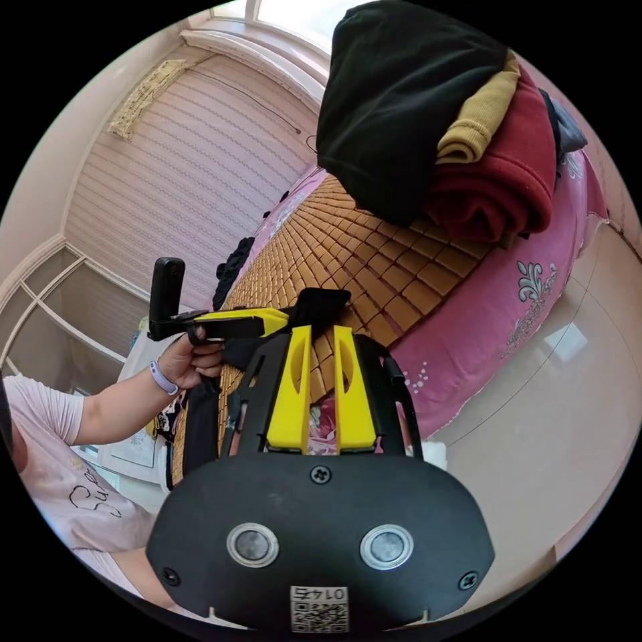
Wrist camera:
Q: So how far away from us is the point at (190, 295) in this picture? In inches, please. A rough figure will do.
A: That's 83 inches.
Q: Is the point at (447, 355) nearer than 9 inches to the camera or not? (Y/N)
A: Y.
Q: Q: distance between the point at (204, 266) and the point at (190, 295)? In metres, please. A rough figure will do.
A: That's roughly 0.46 metres.
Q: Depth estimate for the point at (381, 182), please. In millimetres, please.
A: I'd say 113 millimetres.
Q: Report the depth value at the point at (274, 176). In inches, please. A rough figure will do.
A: That's 62 inches.
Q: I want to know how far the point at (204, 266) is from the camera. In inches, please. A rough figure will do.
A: About 78 inches from the camera.
